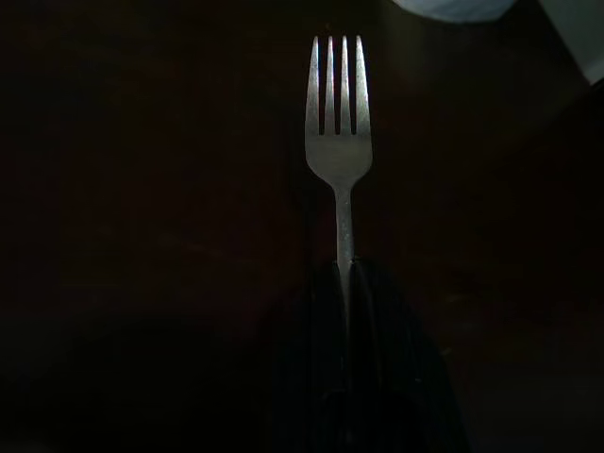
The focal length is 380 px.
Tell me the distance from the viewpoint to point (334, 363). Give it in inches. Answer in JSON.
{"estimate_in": 2.7}
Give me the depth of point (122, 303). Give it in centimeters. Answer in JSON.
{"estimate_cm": 12.0}
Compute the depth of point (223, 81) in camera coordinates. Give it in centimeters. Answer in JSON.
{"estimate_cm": 17.5}
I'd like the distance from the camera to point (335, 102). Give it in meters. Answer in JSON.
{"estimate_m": 0.130}
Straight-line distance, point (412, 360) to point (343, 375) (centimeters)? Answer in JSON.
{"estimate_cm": 1.4}
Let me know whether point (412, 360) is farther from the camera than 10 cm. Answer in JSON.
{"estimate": false}
